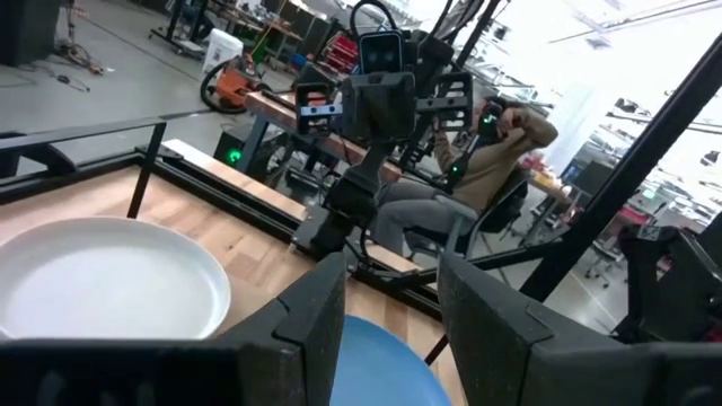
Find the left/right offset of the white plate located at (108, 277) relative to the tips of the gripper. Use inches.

9.8 inches left

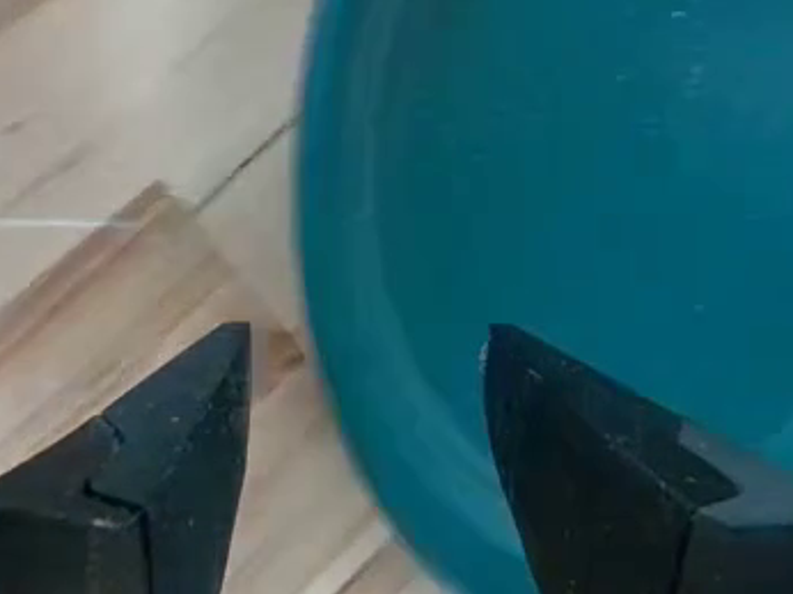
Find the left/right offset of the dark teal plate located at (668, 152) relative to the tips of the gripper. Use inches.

2.6 inches right

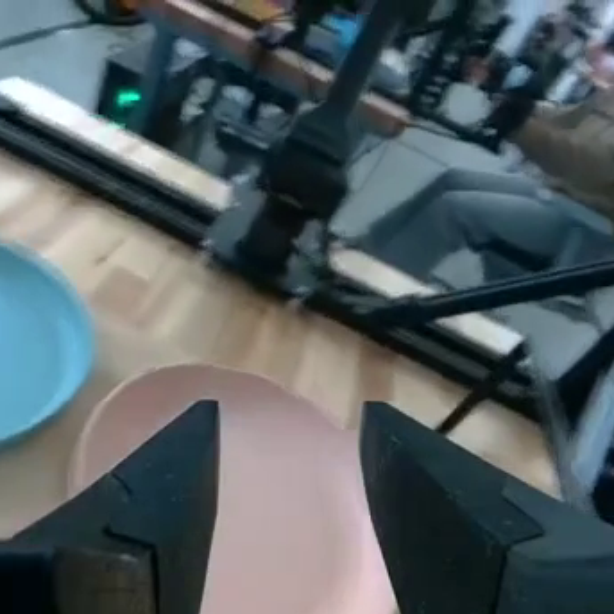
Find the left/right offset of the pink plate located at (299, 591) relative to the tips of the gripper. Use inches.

0.8 inches right

